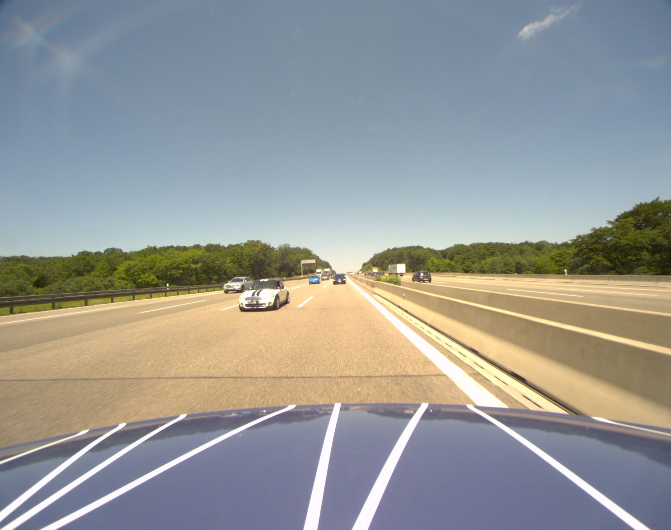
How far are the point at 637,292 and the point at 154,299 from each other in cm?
3415

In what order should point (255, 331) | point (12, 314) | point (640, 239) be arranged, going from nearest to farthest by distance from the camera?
point (255, 331) < point (12, 314) < point (640, 239)

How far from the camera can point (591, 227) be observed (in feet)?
162

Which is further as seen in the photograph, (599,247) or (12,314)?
(599,247)

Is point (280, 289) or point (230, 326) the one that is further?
point (280, 289)

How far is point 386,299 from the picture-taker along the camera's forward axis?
13.3m

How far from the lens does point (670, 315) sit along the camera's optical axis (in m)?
8.06

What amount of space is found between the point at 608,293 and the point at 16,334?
27066 millimetres

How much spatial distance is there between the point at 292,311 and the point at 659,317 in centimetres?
1276

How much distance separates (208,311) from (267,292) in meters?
3.19

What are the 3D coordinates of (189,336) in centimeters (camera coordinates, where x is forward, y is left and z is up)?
(717, 410, -201)

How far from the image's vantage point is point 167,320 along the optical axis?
10242 millimetres

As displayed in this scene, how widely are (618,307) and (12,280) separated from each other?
120082 mm

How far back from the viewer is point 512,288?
1923 cm

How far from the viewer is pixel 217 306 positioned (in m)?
14.3

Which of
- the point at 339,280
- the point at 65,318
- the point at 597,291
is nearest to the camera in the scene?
the point at 65,318

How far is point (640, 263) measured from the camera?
45514 millimetres

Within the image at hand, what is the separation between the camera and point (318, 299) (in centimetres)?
1626

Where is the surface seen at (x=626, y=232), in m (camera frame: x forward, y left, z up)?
(45.58, -51.80, 5.74)

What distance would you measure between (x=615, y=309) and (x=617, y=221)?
5633 cm

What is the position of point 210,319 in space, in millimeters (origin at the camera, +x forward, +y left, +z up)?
(10149, 4950, -2163)

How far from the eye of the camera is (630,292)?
15.2 m

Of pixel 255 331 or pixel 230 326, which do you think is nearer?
pixel 255 331
